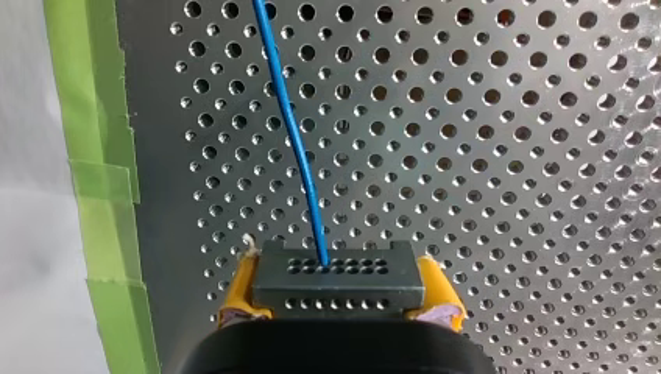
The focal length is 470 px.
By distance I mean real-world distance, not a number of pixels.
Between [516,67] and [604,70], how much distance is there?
4.4 centimetres

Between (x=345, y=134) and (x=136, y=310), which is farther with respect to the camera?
(x=136, y=310)

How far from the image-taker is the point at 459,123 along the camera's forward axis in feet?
0.860

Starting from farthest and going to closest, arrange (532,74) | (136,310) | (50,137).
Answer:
(136,310)
(50,137)
(532,74)

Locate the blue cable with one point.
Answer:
(300,155)

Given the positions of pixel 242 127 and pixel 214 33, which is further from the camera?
pixel 242 127

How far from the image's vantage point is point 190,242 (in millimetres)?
315

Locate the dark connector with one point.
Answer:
(337,281)

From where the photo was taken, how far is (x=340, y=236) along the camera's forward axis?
0.303 metres

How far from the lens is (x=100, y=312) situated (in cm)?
35.2

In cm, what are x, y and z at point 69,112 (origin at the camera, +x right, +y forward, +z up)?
(-15.6, 28.0, 5.2)

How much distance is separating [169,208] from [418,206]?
160mm

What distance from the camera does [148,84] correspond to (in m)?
0.267

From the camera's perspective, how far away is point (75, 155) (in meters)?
0.293

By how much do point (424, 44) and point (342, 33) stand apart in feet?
0.142

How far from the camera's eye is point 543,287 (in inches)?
12.09

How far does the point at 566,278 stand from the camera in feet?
0.992

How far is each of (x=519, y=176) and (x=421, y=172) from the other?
5.6 cm

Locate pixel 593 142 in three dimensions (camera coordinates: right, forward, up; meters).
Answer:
(0.145, 0.263, 0.032)
